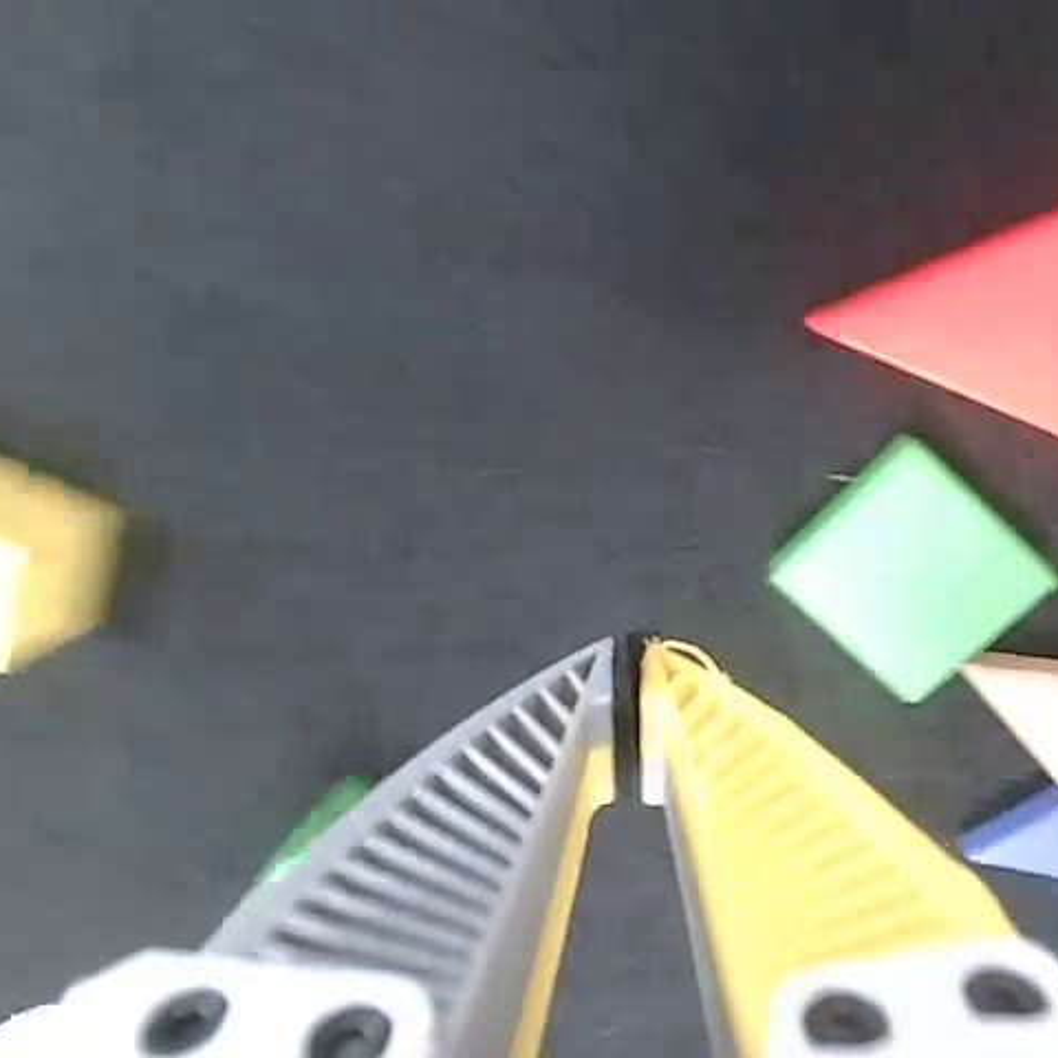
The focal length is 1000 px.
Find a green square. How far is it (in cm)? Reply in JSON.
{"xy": [915, 567], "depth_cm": 17.0}
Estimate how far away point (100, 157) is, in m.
0.17
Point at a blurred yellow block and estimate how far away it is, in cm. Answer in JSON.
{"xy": [38, 565], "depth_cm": 17.8}
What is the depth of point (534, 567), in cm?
18.8
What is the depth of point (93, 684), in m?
0.21
